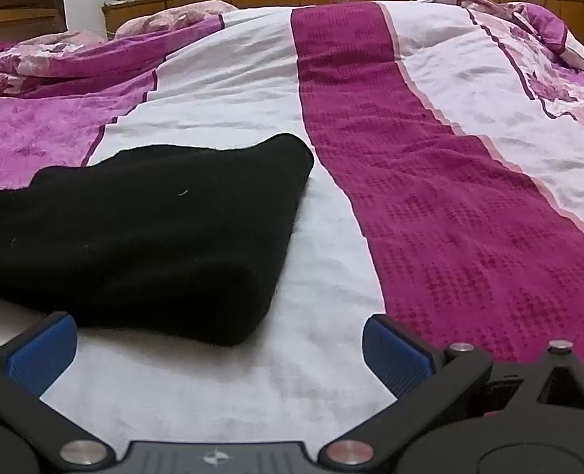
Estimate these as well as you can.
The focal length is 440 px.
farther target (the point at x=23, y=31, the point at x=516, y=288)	The point at x=23, y=31
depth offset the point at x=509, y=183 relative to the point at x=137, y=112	-33.2 centimeters
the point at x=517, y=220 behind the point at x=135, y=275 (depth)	9.6 centimeters
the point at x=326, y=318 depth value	23.8 centimeters
